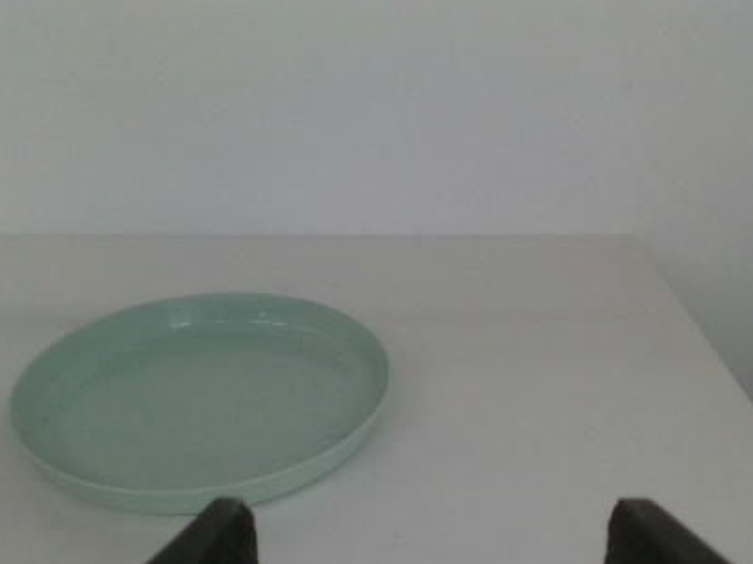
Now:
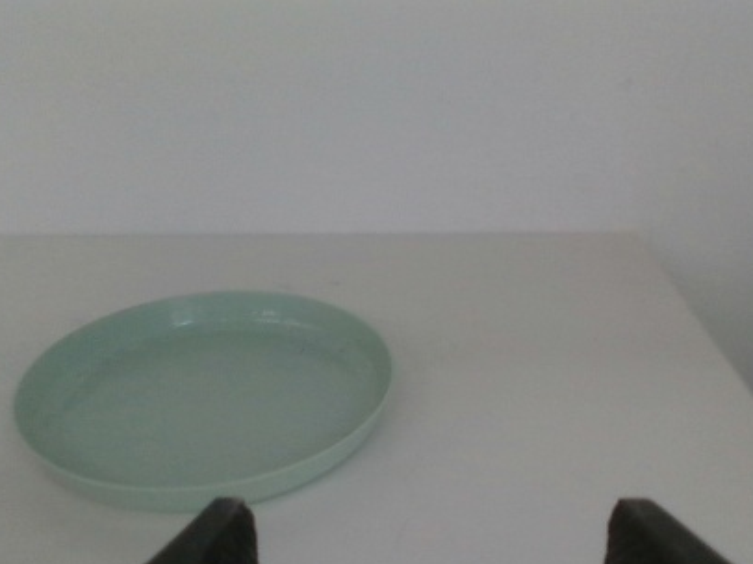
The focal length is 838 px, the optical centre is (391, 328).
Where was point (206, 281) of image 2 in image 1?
[203, 284]
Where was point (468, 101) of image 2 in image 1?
[466, 105]
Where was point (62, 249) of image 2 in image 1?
[58, 252]
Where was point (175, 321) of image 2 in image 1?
[172, 324]
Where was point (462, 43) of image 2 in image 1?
[460, 47]
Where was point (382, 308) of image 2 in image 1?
[380, 312]
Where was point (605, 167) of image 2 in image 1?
[603, 172]
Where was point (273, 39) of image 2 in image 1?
[271, 43]
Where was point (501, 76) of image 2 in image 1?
[499, 81]
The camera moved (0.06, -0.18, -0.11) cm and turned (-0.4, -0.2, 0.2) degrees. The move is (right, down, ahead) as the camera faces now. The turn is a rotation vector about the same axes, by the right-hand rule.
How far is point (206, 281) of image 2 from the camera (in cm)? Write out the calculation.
Match in image 1: (203, 284)
Lens distortion: small
With the camera's turn undone = (203, 284) rotated by (0.4, 0.2, -0.2) degrees = (206, 279)
Shift in y = 279 - 281 = -2 px, too small to triangulate
Depth ≈ 57.4 cm
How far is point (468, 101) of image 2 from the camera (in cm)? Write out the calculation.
Match in image 1: (466, 105)
Lens distortion: small
With the camera's turn undone = (466, 105) rotated by (0.4, 0.2, -0.2) degrees = (468, 98)
Shift in y = 98 - 101 = -3 px, too small to triangulate
Depth ≈ 59.9 cm
